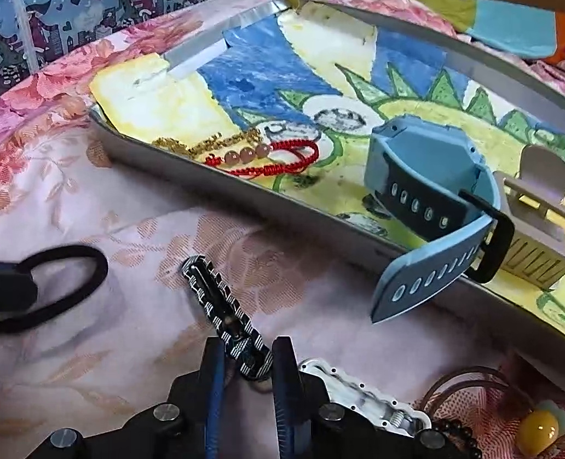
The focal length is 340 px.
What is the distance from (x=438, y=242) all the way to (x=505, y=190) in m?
0.094

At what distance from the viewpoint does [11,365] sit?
0.097 meters

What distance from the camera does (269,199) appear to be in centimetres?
12.5

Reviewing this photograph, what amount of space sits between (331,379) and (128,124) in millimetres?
169

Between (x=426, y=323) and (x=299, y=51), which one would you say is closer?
(x=426, y=323)

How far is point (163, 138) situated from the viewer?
17.8 cm

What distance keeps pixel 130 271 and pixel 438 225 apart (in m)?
0.122

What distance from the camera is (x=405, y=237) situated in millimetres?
142

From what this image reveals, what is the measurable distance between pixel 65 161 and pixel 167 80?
85 millimetres

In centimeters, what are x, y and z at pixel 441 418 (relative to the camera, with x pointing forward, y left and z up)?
(10.9, -6.7, -7.3)

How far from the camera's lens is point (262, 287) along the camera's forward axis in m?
0.136

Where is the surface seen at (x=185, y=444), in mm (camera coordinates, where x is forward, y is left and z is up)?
(62, 21, -48)

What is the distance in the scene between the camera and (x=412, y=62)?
253 millimetres

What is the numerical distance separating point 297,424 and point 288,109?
0.183 meters

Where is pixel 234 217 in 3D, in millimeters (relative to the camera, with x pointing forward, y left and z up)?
(146, 21, 5)

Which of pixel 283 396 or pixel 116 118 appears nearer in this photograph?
pixel 283 396

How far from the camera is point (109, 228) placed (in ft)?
0.496

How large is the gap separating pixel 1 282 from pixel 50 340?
0.035m

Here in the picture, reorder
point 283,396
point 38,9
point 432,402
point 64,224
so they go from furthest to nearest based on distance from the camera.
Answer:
1. point 38,9
2. point 64,224
3. point 432,402
4. point 283,396

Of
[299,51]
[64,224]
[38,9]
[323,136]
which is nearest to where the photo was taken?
[64,224]

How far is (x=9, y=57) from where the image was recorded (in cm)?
51.6

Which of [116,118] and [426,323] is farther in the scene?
[116,118]

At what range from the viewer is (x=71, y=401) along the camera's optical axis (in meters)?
0.091
